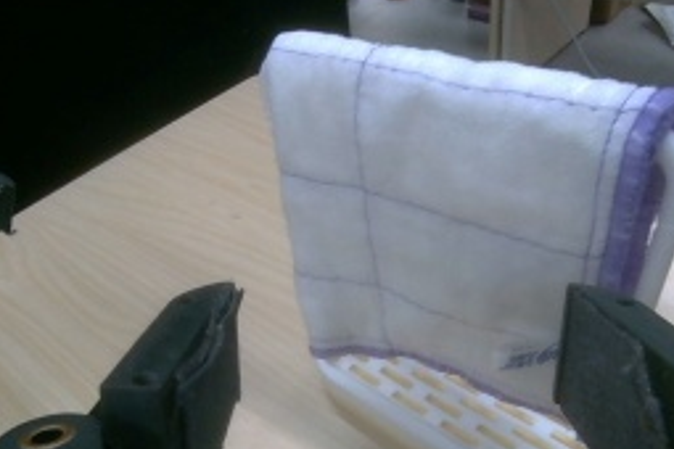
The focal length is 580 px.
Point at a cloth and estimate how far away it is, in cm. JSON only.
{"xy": [471, 175], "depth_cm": 17.8}
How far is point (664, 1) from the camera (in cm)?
133.9
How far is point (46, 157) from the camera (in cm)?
122.4
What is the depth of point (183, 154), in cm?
55.3
